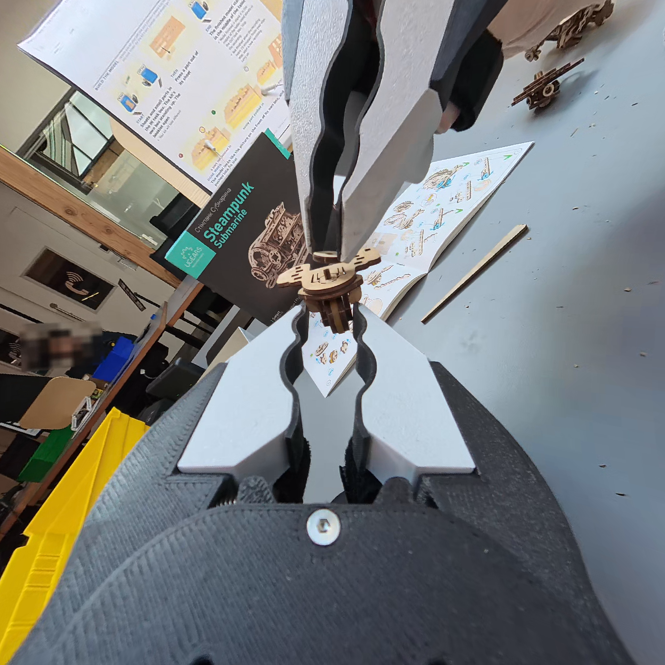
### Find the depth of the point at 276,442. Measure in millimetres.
roughly 69 mm

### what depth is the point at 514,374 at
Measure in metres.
roughly 0.166 m

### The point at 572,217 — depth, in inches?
roughly 7.6 in

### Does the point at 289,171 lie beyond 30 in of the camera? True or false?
false

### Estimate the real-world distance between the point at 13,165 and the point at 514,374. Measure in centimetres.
roughly 306.3 cm

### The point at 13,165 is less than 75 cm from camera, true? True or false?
false

